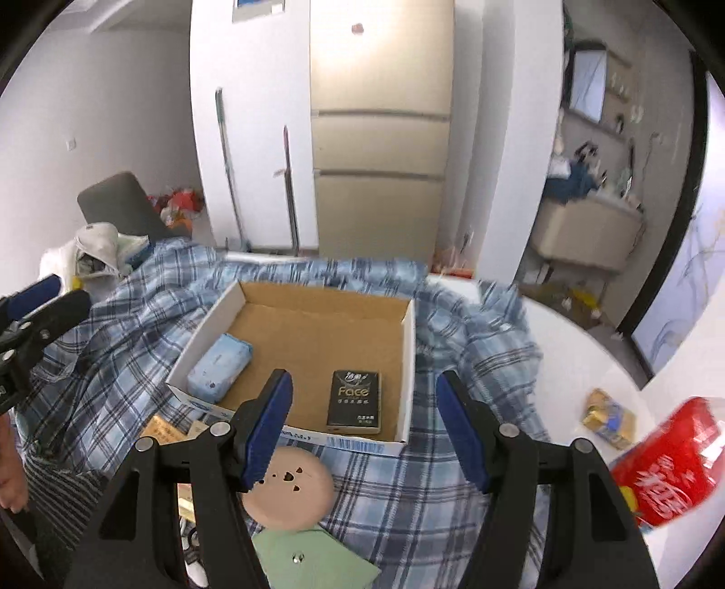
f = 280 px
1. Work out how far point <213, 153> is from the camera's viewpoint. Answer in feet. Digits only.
4.6
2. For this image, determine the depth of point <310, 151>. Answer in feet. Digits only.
4.6
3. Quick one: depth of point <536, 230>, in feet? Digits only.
4.0
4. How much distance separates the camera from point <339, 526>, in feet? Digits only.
0.6
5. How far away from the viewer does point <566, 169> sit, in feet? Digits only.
2.9
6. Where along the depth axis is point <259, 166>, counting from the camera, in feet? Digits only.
4.8
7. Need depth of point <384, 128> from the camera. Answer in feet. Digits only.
2.9
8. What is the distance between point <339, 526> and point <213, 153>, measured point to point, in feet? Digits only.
6.2
